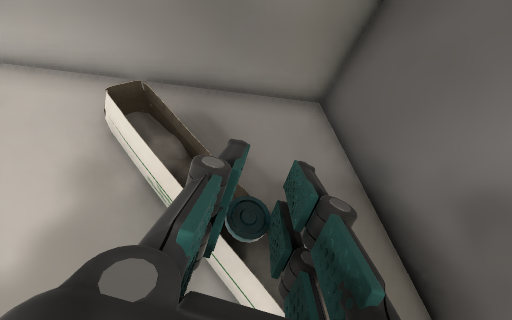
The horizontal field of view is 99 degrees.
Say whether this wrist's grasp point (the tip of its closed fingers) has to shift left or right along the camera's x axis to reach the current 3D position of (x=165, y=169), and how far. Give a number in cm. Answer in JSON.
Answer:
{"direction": "left", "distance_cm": 6.9}

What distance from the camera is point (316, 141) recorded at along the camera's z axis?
0.307 metres

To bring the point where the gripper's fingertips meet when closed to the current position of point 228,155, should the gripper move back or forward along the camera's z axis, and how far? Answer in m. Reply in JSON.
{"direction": "back", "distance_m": 0.025}

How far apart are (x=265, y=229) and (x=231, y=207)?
0.026 meters

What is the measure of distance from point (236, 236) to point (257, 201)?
2.8cm

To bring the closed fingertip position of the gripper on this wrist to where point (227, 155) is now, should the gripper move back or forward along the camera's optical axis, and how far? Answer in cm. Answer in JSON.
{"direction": "back", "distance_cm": 2.5}

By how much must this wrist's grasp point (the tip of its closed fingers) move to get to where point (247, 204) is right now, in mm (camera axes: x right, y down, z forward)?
(-7, 7, 23)

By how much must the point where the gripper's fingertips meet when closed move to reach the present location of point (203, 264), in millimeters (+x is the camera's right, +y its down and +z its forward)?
(-43, 60, 48)

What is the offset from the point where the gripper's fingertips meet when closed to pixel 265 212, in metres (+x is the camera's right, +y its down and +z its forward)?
(0.005, 0.013, 0.021)

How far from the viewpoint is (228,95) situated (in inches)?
12.47

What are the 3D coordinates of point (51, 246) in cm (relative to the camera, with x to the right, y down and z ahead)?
(-14.5, 6.1, 15.6)

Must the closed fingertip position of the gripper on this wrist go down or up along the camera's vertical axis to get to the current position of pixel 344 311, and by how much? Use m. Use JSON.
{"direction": "down", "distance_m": 0.017}

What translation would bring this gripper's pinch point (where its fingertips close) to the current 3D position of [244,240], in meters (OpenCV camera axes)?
(-0.009, 0.027, 0.009)

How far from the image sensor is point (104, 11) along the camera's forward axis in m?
0.222

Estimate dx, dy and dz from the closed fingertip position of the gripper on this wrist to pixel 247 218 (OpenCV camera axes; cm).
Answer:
(-0.7, 1.5, 1.5)

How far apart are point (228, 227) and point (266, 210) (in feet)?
0.093

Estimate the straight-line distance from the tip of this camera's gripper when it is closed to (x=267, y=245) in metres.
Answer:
0.067

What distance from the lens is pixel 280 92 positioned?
13.47 inches

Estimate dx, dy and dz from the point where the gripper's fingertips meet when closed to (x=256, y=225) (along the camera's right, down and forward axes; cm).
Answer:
(-0.1, 2.0, 1.6)

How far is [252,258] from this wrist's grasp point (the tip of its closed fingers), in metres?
0.063
